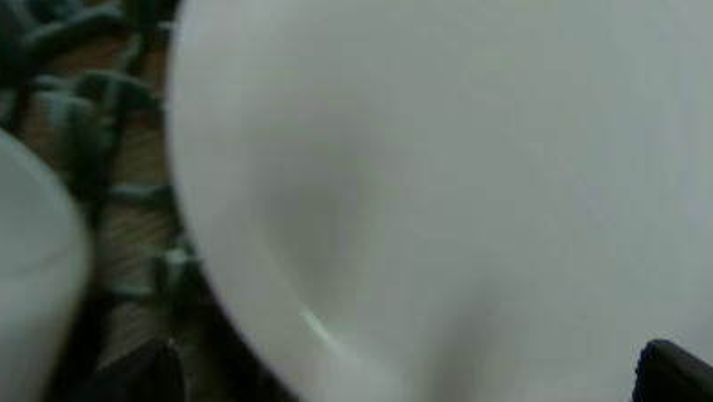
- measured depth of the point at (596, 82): 15.2cm
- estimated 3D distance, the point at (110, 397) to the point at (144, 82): 18.2cm
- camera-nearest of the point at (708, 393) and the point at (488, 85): the point at (708, 393)
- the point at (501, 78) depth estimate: 15.4cm
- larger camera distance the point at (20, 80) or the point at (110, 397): the point at (20, 80)
